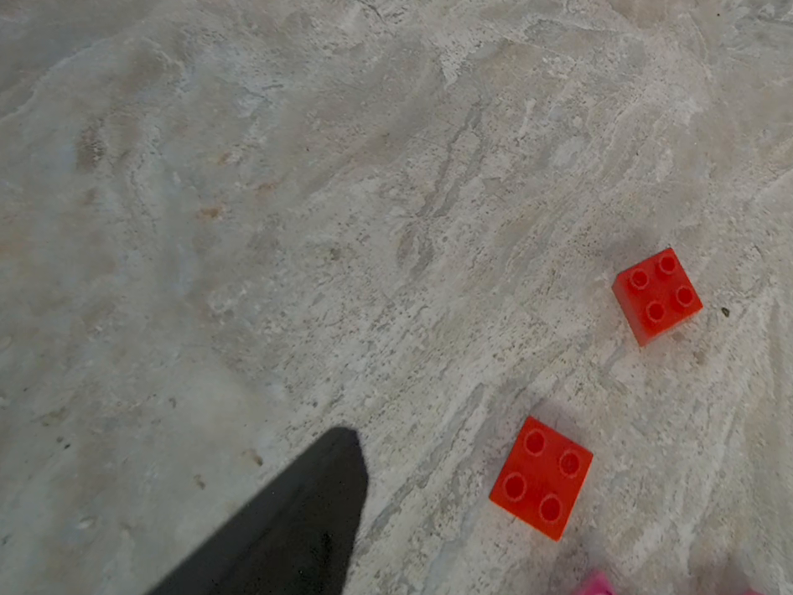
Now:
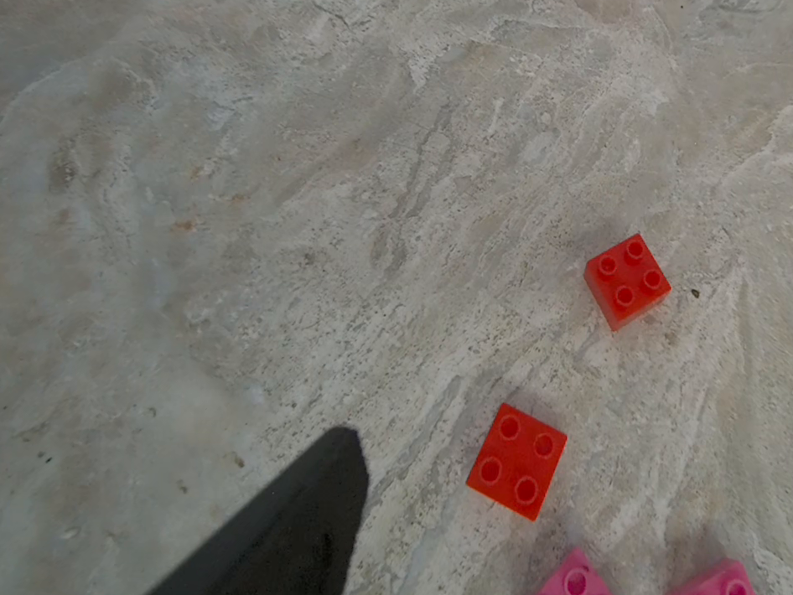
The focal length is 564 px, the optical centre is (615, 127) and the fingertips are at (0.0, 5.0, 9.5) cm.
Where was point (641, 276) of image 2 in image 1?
[673, 292]
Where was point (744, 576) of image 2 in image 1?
out of view
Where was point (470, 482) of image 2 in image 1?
[493, 496]
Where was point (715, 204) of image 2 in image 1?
[748, 221]
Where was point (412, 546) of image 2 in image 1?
[430, 558]
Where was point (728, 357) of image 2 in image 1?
[758, 380]
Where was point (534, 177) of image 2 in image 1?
[564, 182]
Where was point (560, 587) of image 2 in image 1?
out of view
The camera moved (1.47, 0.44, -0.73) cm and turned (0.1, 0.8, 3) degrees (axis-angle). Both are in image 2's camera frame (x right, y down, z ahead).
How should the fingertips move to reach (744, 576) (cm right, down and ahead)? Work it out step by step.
Same point in image 1: out of view, so can't triangulate
Estimated depth ~ 22.1 cm
Right of the camera ~ 5.1 cm
Down from the camera ~ 16.5 cm
From the fingertips = (right, down, depth) - fingertips = (5.1, 16.5, 22.1) - (0.0, 5.0, 9.5) = (5.1, 11.5, 12.6) cm
Between the fingers? no
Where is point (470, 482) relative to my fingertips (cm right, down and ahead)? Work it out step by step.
Same point in image 1: (493, 496)
Lens distortion: small
Corrected for the turn = (493, 496) rotated by (-0.1, -0.8, -3) degrees = (504, 505)
Parallax in x = 504 - 470 = 34 px
Pixels from centre = 504 - 615 = -111 px
Depth = (focal length * move right - pixels from centre * move ahead) / parallax = (564 * 1.47 - (-111) * (-0.73)) / 34 = (829.08 - 81.03) / 34 = 748.05 / 34 = 22.0 cm
Right of the camera ~ -5.6 cm
Down from the camera ~ 13.0 cm
From the fingertips = (right, down, depth) - fingertips = (-5.6, 13.0, 22.0) - (0.0, 5.0, 9.5) = (-5.6, 8.0, 12.5) cm
Between the fingers? no
